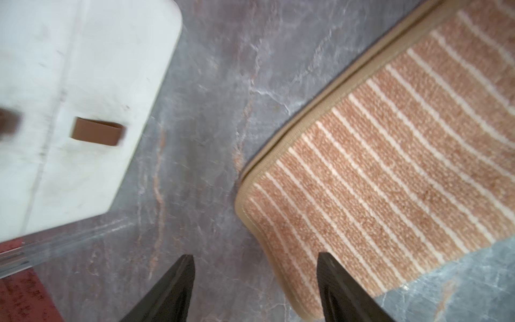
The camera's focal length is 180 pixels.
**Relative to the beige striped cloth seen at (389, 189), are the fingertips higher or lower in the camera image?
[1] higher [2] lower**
[2]

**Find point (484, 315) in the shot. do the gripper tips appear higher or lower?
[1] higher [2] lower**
[1]

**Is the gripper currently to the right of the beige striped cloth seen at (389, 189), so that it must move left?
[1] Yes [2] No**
[2]

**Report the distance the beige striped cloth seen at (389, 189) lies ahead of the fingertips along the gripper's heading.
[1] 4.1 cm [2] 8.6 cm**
[1]

